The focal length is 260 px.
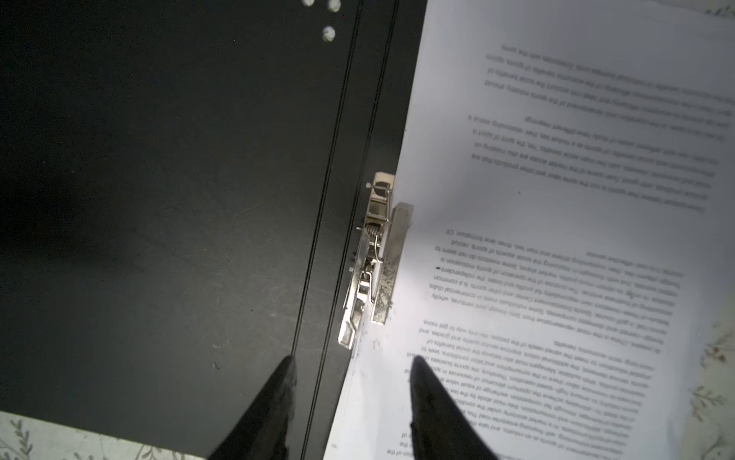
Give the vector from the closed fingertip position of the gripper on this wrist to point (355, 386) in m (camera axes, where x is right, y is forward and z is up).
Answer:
(0.001, 0.074, -0.049)

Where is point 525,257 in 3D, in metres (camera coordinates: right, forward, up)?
(0.106, 0.160, -0.019)

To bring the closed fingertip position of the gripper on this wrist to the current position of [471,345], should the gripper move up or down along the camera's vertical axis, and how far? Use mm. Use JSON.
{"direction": "down", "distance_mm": 22}

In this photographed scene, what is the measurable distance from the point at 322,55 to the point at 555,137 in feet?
0.48

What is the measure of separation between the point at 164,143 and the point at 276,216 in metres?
0.08

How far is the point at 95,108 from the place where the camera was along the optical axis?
0.509ft

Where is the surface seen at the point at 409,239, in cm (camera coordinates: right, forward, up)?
(3.3, 15.8, -0.9)

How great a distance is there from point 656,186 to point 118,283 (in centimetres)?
33.9

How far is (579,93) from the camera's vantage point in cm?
15.1

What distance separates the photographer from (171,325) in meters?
0.17

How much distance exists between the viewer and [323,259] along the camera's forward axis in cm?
16.1

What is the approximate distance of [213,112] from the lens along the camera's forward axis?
0.506 feet

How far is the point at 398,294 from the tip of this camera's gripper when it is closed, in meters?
0.07

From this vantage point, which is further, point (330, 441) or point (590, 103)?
point (330, 441)

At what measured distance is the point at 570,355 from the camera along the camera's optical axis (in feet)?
0.55

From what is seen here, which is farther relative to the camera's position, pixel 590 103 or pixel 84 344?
pixel 84 344

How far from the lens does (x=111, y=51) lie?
152 mm

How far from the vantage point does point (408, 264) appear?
160 mm

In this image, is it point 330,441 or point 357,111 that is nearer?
point 357,111

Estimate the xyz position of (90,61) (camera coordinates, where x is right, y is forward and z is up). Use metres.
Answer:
(-0.156, 0.153, 0.090)

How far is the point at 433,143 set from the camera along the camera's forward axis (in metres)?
0.15

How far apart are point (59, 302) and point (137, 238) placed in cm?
6.9

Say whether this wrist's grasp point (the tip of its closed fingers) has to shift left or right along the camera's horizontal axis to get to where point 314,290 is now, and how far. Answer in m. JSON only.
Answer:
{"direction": "left", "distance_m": 0.024}

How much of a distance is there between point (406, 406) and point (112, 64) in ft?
0.88

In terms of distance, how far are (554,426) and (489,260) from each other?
0.12 metres
